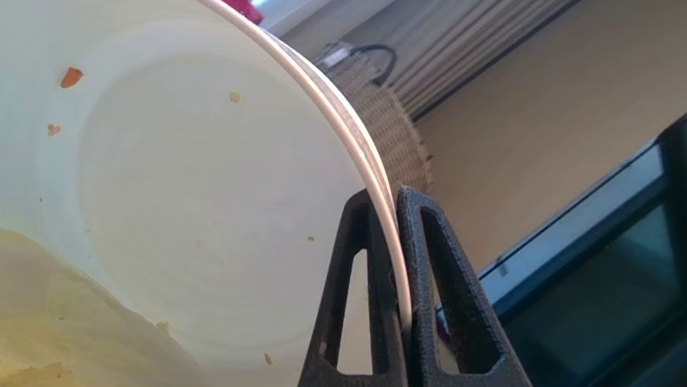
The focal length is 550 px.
Operator: What distance separates pixel (x=583, y=379) from pixel (x=461, y=152) in metres? A rough figure will do.
Robot: 0.7
Operator: Of the two, pixel (x=471, y=72) and pixel (x=583, y=379), which is closest to the camera?
Robot: pixel (x=583, y=379)
Operator: Is pixel (x=608, y=41) at less than 0.9 m from the camera? Yes or no?
Robot: no
Operator: Tell me if pixel (x=656, y=76) is nearer to the camera than 0.6 m. Yes or no?
Robot: no
Operator: What's the camera depth reading for pixel (x=667, y=8) in metres? A rough figure will do.
Robot: 1.4
Operator: What distance is there between pixel (x=496, y=143) and pixel (x=471, y=72) in metres? A rough figure will do.
Robot: 0.3
Operator: Can you measure pixel (x=656, y=76) to pixel (x=667, y=8) in metres? A rough figure will do.
Robot: 0.3
